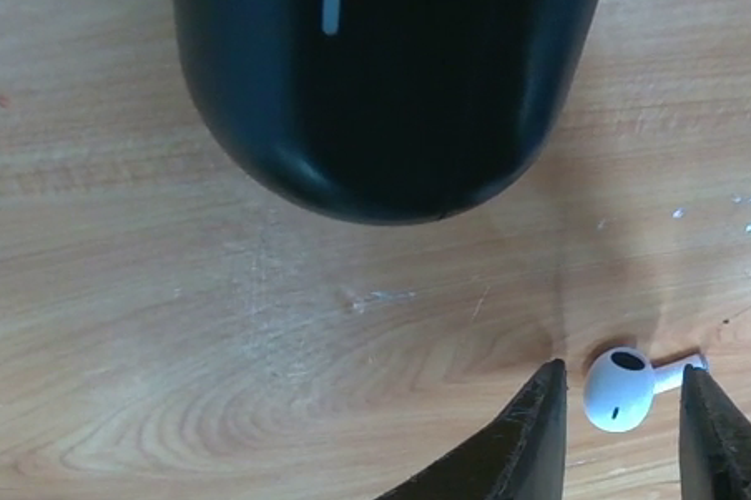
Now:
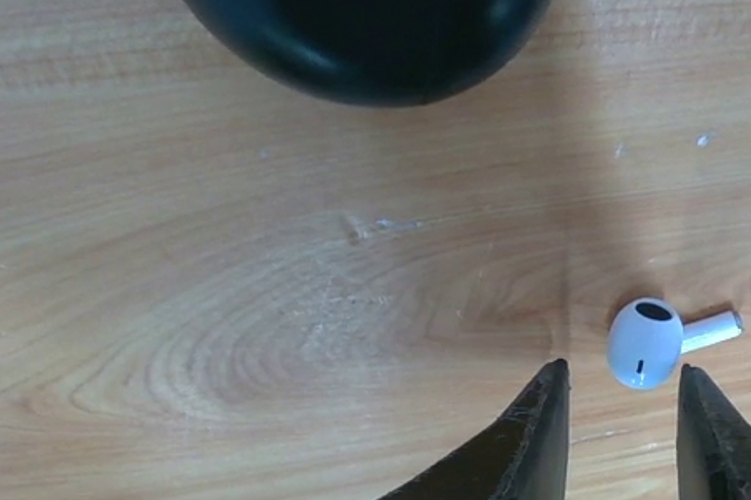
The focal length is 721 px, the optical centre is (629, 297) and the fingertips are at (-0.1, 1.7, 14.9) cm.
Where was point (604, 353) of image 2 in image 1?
[580, 396]
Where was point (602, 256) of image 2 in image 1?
[580, 314]
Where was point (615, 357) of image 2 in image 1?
[590, 401]
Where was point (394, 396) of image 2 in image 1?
[379, 441]
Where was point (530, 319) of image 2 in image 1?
[511, 370]
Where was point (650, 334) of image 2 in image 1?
[623, 381]
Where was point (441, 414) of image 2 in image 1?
[422, 454]
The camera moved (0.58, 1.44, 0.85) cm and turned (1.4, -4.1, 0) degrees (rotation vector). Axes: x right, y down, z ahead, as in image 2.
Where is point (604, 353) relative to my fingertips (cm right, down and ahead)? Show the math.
In image 1: (580, 396)
Lens distortion: small
Without the rotation = (580, 396) rotated by (-1.4, 4.1, 0) degrees = (632, 414)
Parallax in y = 414 - 353 = 61 px
Pixels from centre = 414 - 297 = 117 px
Depth = (focal length * move down - pixels from centre * move ahead) / parallax = (721 * 1.44 - 117 * 0.85) / 61 = (1038.24 - 99.45) / 61 = 938.79 / 61 = 15.4 cm
Right of the camera = (x - centre x) * depth / focal length = (604 - 629) * 15.4 / 721 = -0.5 cm
Down from the camera = (y - centre y) * depth / focal length = (353 - 297) * 15.4 / 721 = 1.2 cm
From the fingertips = (right, down, depth) - fingertips = (-0.5, 1.2, 15.4) - (-0.1, 1.7, 14.9) = (-0.4, -0.5, 0.5) cm
Between the fingers? maybe
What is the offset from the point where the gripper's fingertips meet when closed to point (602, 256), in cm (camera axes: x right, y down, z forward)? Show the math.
In image 1: (580, 314)
Lens distortion: small
Without the rotation = (580, 314) rotated by (-1.4, 4.1, 0) degrees = (632, 332)
Parallax in y = 332 - 256 = 76 px
Pixels from centre = 332 - 297 = 35 px
Depth = (focal length * move down - pixels from centre * move ahead) / parallax = (721 * 1.44 - 35 * 0.85) / 76 = (1038.24 - 29.75) / 76 = 1008.49 / 76 = 13.3 cm
Right of the camera = (x - centre x) * depth / focal length = (602 - 629) * 13.3 / 721 = -0.5 cm
Down from the camera = (y - centre y) * depth / focal length = (256 - 297) * 13.3 / 721 = -0.8 cm
From the fingertips = (right, down, depth) - fingertips = (-0.5, -0.8, 13.3) - (-0.1, 1.7, 14.9) = (-0.4, -2.5, -1.6) cm
Between the fingers? no
